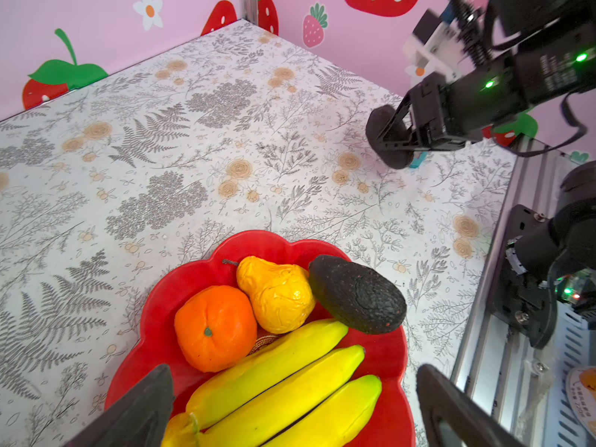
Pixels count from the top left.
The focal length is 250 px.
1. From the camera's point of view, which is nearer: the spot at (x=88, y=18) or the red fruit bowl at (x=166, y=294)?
the red fruit bowl at (x=166, y=294)
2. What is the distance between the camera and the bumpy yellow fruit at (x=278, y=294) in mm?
223 mm
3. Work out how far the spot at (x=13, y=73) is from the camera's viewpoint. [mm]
397 mm
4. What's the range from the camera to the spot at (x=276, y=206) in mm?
359 mm
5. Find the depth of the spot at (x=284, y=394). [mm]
200 mm
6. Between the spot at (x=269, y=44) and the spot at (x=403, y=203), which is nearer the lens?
the spot at (x=403, y=203)
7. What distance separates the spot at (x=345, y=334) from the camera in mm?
246 mm
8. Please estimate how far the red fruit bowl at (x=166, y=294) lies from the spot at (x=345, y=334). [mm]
178 mm
